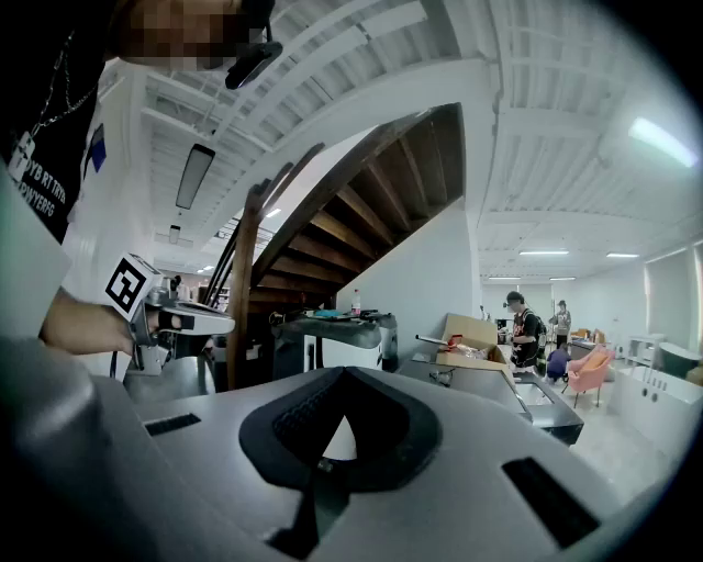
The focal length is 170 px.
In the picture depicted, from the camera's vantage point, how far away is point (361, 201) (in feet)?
4.37

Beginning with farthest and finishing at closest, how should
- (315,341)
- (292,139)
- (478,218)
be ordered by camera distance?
(478,218) > (292,139) > (315,341)

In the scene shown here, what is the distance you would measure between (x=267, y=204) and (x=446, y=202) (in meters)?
1.95

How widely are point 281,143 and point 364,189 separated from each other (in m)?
0.76

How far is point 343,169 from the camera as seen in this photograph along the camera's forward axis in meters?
0.97

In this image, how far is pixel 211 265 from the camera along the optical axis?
4.69 meters

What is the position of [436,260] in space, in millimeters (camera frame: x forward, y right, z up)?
(1832, 1045, 273)

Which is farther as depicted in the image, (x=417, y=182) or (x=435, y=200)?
(x=435, y=200)

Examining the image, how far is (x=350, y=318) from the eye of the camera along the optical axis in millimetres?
1089

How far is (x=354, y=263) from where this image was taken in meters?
2.08

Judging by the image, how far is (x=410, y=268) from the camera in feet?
6.46

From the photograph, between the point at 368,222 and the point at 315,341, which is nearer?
the point at 315,341

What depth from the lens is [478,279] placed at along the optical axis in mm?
2037

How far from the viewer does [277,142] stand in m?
1.05

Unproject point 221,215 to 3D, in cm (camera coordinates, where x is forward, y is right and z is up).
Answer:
(209.1, -197.8, 105.4)

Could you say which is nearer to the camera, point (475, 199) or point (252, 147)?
point (252, 147)

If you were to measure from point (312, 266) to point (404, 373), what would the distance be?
54.88 inches

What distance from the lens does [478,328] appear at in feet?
4.79

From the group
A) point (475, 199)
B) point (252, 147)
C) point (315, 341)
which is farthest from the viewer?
point (475, 199)

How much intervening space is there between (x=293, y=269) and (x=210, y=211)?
6.900 feet

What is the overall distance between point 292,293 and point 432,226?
6.511 feet

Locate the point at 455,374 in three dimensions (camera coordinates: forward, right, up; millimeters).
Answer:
(732, 569, -490)

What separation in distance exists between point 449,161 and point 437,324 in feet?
5.67
